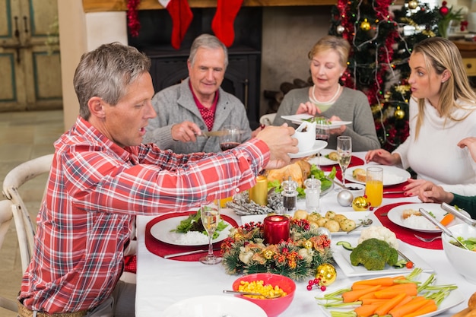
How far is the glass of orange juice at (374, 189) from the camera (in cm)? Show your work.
Endpoints: (374, 166), (374, 207)
True size: about 15.2 cm
Apparent size = 207 - 166 = 41 px
Focal length: about 620 px
Distance = focal length * true size / apparent size = 620 * 15.2 / 41 = 229.9 cm
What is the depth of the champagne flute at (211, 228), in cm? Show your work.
Endpoints: (211, 203), (211, 264)
True size: about 17.7 cm
Apparent size = 264 - 203 = 61 px
Distance = focal length * true size / apparent size = 620 * 17.7 / 61 = 179.9 cm
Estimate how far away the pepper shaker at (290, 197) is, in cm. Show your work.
Endpoints: (289, 177), (291, 212)
True size: about 12.4 cm
Apparent size = sqrt((291 - 289)^2 + (212 - 177)^2) = 35 px
Distance = focal length * true size / apparent size = 620 * 12.4 / 35 = 219.7 cm
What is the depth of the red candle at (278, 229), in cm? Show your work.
Endpoints: (276, 214), (276, 244)
True size: about 8.6 cm
Apparent size = 244 - 214 = 30 px
Distance = focal length * true size / apparent size = 620 * 8.6 / 30 = 177.7 cm
